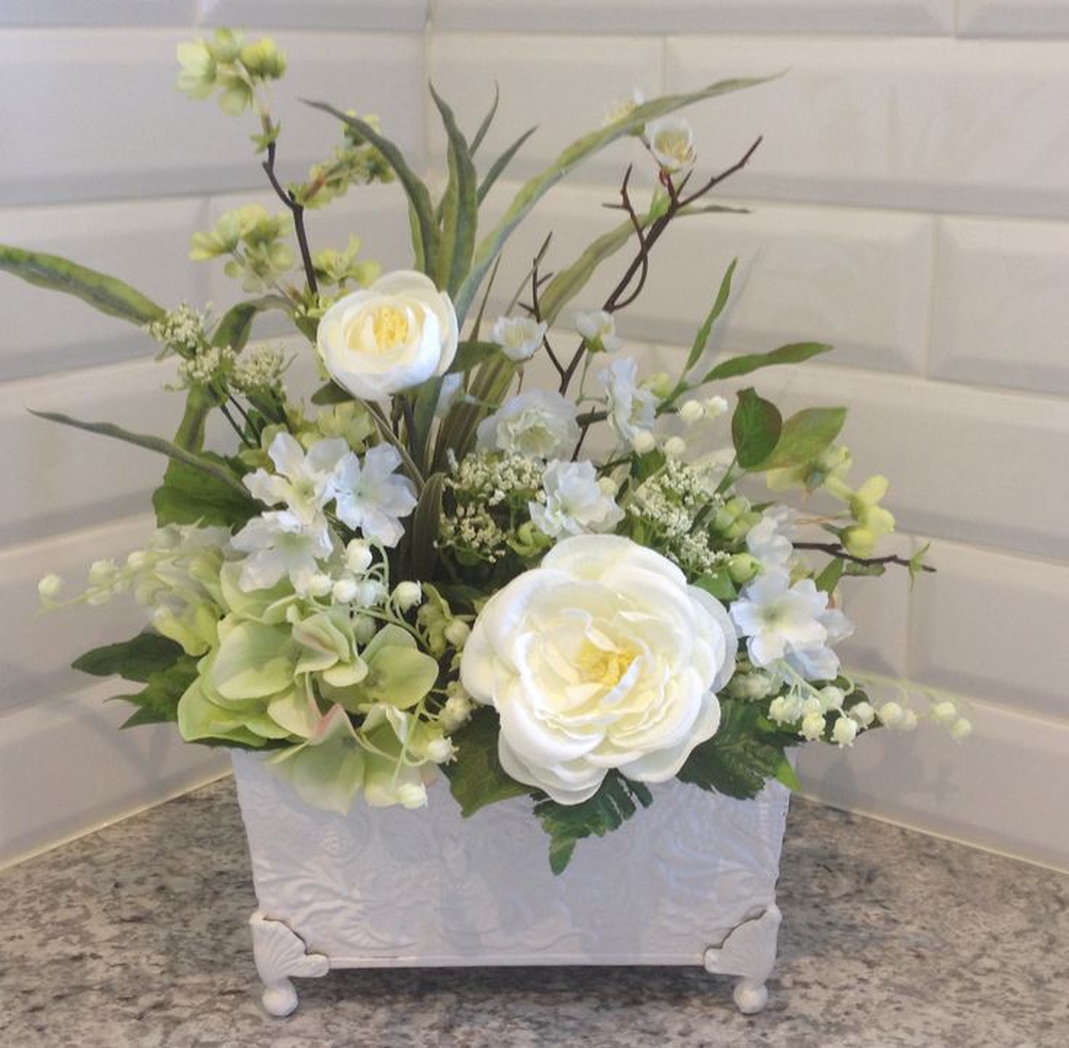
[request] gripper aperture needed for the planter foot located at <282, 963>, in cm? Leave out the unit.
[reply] 2.9
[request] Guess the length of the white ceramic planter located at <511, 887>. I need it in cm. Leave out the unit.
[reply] 21.8
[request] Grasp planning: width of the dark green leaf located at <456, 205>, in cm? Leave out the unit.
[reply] 1.4
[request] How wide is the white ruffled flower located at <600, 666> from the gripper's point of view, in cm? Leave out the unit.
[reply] 9.5
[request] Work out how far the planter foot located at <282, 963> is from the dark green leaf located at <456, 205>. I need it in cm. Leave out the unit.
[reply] 32.9
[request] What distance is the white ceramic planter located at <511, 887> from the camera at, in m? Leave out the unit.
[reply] 0.932
